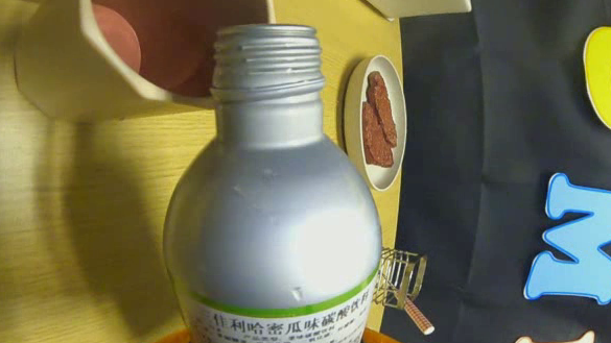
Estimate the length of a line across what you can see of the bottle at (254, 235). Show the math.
True size ≈ 5.8 cm
Edges: (167, 265), (372, 195)
Size in pixels = √((372 − 167)² + (265 − 195)²) = 217 px
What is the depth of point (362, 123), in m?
0.465
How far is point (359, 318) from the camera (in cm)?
9.7
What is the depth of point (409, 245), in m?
0.755
